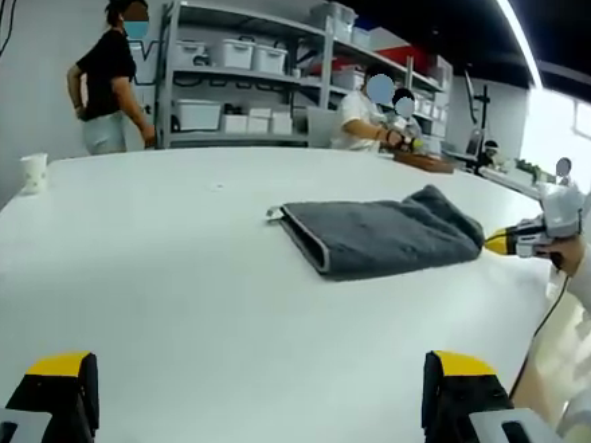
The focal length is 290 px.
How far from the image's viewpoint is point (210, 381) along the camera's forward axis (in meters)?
0.162

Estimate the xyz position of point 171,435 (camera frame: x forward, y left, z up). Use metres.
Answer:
(0.117, 0.067, -0.123)

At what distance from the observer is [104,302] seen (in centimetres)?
20.8

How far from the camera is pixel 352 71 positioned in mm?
2859

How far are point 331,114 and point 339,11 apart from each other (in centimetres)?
161.1

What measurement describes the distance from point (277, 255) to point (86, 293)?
221 mm

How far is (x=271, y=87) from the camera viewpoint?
116.43 inches

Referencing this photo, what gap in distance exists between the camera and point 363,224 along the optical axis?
1.326 ft

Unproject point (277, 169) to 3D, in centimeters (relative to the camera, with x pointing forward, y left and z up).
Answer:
(81.6, 5.1, 15.0)

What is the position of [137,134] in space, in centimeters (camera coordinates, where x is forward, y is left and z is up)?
(227.6, 144.3, 83.1)

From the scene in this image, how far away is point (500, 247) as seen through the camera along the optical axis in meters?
0.382

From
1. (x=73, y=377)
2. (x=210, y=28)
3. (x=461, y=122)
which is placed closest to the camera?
(x=73, y=377)

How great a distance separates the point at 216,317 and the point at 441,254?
317mm

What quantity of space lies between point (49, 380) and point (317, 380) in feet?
0.544

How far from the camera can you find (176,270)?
0.281m

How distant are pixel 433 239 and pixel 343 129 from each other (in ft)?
4.891

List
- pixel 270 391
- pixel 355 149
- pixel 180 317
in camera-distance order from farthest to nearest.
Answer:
pixel 355 149 → pixel 180 317 → pixel 270 391

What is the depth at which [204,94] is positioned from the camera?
254.7cm

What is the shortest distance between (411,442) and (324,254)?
0.211 metres

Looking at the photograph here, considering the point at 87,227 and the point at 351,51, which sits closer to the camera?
the point at 87,227

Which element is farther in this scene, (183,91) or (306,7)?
(306,7)

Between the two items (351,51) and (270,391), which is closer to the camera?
(270,391)

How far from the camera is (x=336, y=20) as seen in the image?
2.473 meters
